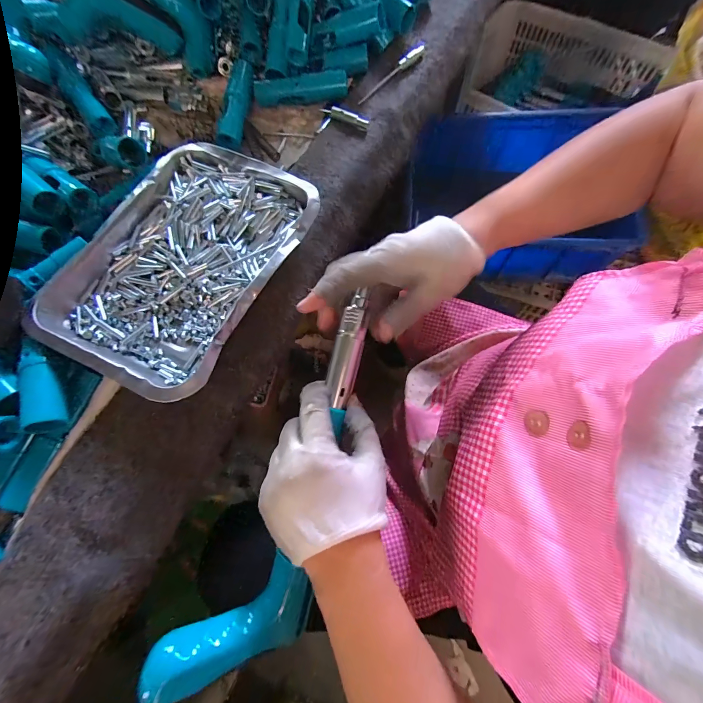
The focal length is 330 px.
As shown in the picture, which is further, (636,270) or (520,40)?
(520,40)

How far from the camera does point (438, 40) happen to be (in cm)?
45.6

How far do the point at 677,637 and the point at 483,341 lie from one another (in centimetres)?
33.6

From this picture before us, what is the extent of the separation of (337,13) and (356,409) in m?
0.504

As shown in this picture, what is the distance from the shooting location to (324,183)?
37.4 cm

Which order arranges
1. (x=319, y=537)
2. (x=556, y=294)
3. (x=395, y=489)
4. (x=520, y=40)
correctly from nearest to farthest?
(x=319, y=537) < (x=395, y=489) < (x=556, y=294) < (x=520, y=40)

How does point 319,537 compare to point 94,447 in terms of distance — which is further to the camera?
point 94,447

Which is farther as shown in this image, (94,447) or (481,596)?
(94,447)

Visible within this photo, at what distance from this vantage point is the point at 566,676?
0.150 meters

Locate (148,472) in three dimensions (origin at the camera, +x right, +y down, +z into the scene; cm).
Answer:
(-17.3, 10.3, 27.7)

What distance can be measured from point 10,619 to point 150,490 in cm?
11.4

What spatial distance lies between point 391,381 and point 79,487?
47.0 cm

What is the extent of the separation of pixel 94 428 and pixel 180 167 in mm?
278

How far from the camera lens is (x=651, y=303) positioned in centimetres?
19.4

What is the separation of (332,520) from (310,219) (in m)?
0.267

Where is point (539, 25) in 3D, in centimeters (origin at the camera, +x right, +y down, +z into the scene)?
(58.0, -100.4, 100.1)

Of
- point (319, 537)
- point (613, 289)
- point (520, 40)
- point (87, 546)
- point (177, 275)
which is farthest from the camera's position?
point (520, 40)

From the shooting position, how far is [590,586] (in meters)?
0.153

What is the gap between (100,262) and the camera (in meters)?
0.319

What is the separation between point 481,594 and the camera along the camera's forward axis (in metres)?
0.204

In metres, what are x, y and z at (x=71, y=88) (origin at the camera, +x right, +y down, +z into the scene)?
(-0.343, -0.322, 0.398)

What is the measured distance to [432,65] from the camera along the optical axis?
1.456 feet

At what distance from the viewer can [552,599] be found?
162 mm
